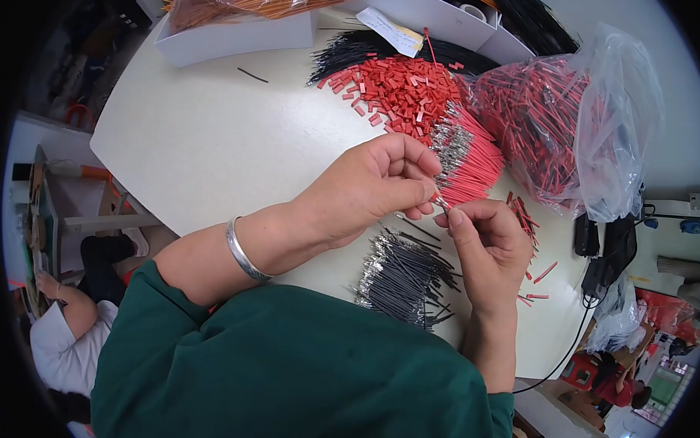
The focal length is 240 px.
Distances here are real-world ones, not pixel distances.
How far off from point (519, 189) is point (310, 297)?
31.4cm

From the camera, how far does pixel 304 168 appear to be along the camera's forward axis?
0.262 m

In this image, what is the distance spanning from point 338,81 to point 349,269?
8.92 inches

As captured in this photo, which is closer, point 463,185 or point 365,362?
point 365,362

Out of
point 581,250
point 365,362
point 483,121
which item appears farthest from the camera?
point 581,250

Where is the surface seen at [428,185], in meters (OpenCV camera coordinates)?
(0.069, -0.029, 0.198)

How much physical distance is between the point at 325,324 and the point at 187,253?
150 millimetres

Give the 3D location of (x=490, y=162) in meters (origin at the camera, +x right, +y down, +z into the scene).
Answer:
(0.170, -0.069, 0.246)

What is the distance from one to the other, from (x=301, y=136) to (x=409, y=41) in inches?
7.76

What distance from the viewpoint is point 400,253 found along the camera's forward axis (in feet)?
0.842

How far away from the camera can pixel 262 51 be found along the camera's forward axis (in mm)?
243

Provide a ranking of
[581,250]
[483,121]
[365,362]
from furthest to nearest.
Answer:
1. [581,250]
2. [483,121]
3. [365,362]

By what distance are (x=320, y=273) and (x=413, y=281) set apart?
10.6 cm

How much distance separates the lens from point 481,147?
24.2cm

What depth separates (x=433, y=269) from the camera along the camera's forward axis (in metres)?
0.260

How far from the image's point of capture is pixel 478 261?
0.175 m

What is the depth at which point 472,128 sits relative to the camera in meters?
0.245

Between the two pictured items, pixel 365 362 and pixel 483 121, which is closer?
pixel 365 362

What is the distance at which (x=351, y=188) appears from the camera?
168 mm

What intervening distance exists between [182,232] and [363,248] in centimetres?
23.1

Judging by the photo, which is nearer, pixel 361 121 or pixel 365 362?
pixel 365 362

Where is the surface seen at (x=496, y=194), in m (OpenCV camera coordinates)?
(0.196, -0.033, 0.273)

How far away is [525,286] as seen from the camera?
11.29 inches
